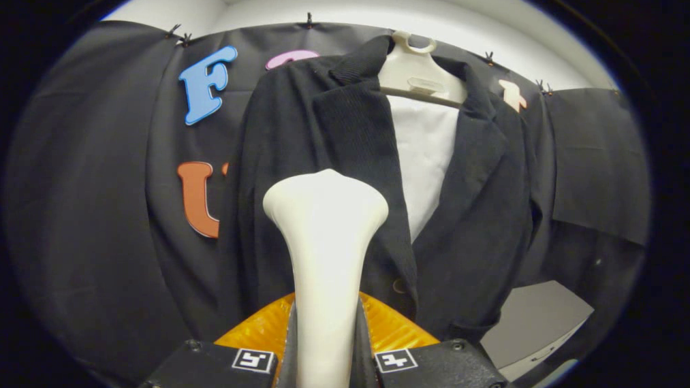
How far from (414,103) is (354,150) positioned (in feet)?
0.32

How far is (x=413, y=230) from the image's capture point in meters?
0.21

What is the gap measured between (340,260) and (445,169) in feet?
0.51

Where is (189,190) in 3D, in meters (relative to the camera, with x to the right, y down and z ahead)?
(-0.510, -0.026, 0.611)

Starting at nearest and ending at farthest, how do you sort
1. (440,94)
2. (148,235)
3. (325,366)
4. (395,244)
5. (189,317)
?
(325,366) < (395,244) < (440,94) < (148,235) < (189,317)

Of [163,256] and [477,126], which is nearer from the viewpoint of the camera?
[477,126]

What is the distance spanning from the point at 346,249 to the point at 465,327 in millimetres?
250

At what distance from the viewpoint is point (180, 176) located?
60.8cm

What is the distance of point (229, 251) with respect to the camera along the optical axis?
24.2 centimetres

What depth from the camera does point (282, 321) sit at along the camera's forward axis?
3.68 inches

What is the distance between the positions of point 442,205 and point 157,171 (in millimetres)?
836

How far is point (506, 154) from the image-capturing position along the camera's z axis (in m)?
0.22

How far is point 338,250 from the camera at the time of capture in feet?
0.40

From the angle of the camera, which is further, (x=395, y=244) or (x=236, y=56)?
(x=236, y=56)

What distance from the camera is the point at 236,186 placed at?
0.788ft

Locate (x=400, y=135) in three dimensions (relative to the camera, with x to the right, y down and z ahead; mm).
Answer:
(56, -68, 215)

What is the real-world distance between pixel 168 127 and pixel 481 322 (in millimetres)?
1019

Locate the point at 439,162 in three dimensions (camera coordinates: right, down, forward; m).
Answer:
(0.096, -0.038, 0.211)

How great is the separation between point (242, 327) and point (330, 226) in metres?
0.08

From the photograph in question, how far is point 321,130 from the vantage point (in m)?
0.20

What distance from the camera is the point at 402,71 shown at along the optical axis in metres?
0.23

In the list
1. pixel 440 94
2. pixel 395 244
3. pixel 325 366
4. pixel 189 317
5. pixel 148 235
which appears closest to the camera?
pixel 325 366

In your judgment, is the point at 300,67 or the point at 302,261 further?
the point at 300,67
